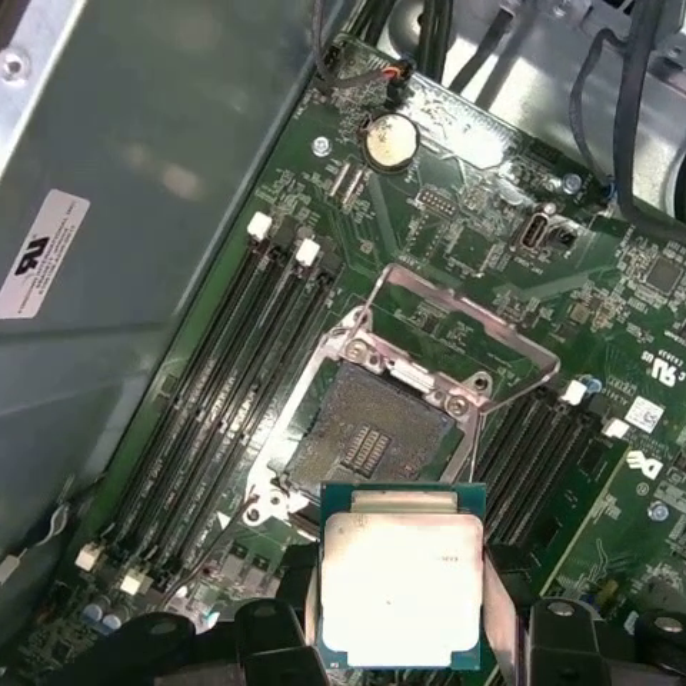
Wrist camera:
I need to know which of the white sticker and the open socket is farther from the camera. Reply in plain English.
Of the two, the white sticker and the open socket, the farther is the open socket.

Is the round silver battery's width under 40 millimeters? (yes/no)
Yes

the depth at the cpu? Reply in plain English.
The image puts the cpu at a depth of 145 millimeters.

